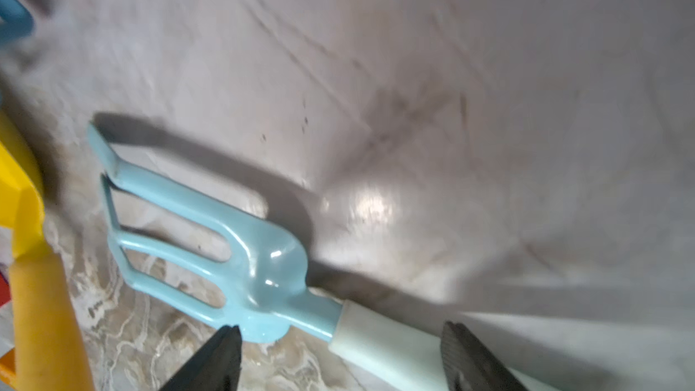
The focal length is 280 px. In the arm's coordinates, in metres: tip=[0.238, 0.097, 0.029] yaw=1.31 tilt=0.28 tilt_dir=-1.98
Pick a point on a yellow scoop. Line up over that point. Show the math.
Yellow scoop: pixel (41, 301)
Going straight down, the gripper lands at: (358, 294)
Offset right in the picture ≈ -0.140 m
Offset up in the picture ≈ -0.015 m
Picture right, in the arm's axes = (cos(yaw), sin(yaw)) = (cos(1.31), sin(1.31)) = (0.258, 0.966)
Picture up, in the arm's axes = (-sin(yaw), cos(yaw)) = (-0.966, 0.258)
Move = offset right × picture right + offset up × picture up = -0.140 × (0.258, 0.966) + (-0.015) × (-0.966, 0.258) = (-0.022, -0.139) m
New position = tip + move = (0.238, 0.097) + (-0.022, -0.139) = (0.216, -0.042) m
Distance to move = √((-0.022)² + (-0.139)²) = 0.141 m
Already lined up (within 0.02 m)? 0.141 ≥ 0.02, so no
